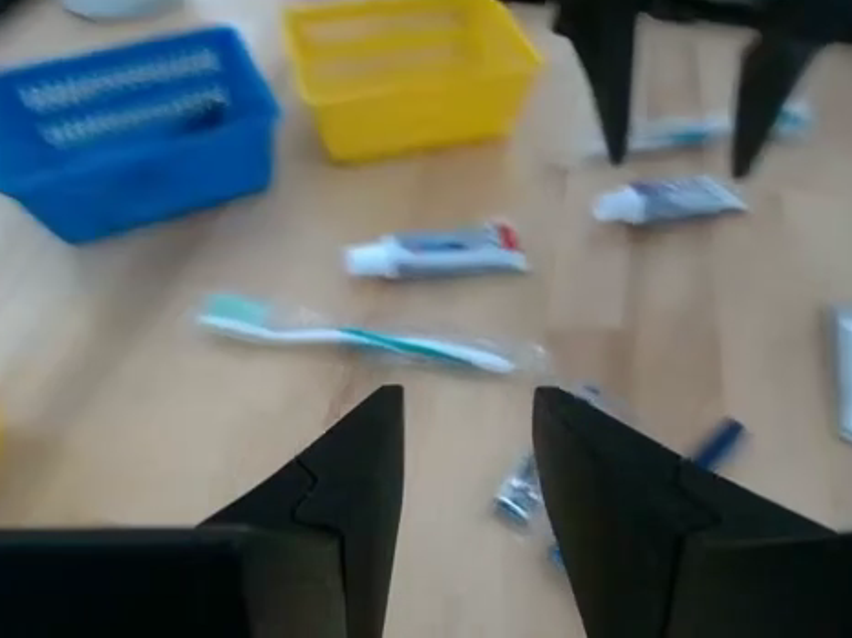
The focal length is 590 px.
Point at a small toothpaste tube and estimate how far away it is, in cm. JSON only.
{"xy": [415, 255], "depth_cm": 32.0}
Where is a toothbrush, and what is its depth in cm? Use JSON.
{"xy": [236, 315], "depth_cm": 30.1}
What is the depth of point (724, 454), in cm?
26.9
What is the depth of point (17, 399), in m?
0.284
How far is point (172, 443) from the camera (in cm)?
27.3
